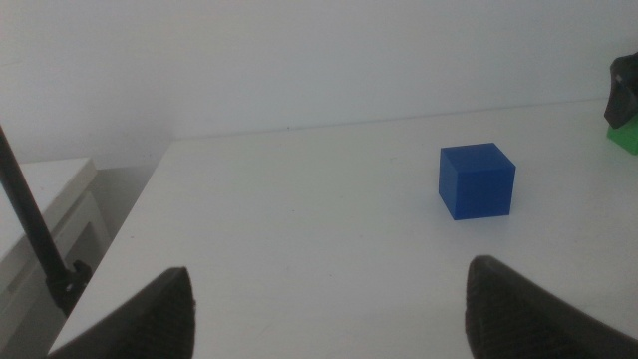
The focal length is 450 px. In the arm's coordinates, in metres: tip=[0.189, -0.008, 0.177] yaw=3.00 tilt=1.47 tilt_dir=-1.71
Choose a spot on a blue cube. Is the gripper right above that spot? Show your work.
Blue cube: at (477, 170)
Going straight down, the gripper lands: below the picture
Error right in the picture ≈ 0.120 m
Error up in the picture ≈ 0.244 m
Picture right, in the arm's axes = (cos(yaw), sin(yaw)) = (cos(3.00), sin(3.00)) = (-0.990, 0.141)
Picture up, in the arm's axes = (-sin(yaw), cos(yaw)) = (-0.141, -0.990)
Move = error right × picture right + error up × picture up = 0.120 × (-0.990, 0.141) + 0.244 × (-0.141, -0.990) = (-0.153, -0.225) m
Target = tip + move = (0.189, -0.008) + (-0.153, -0.225) = (0.036, -0.233) m
Length of the move = √((-0.153)² + (-0.225)²) = 0.272 m
Lined up (within 0.02 m)? 0.272 ≥ 0.02, so no
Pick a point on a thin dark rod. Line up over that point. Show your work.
Thin dark rod: at (12, 178)
Going straight down, the gripper lands: below the picture
Error right in the picture ≈ -0.282 m
Error up in the picture ≈ 0.269 m
Picture right, in the arm's axes = (cos(yaw), sin(yaw)) = (cos(3.00), sin(3.00)) = (-0.990, 0.141)
Picture up, in the arm's axes = (-sin(yaw), cos(yaw)) = (-0.141, -0.990)
Move = error right × picture right + error up × picture up = -0.282 × (-0.990, 0.141) + 0.269 × (-0.141, -0.990) = (0.241, -0.306) m
Target = tip + move = (0.189, -0.008) + (0.241, -0.306) = (0.430, -0.314) m
Length of the move = √(0.241² + (-0.306)²) = 0.390 m
Already lined up (within 0.02 m)? 0.390 ≥ 0.02, so no
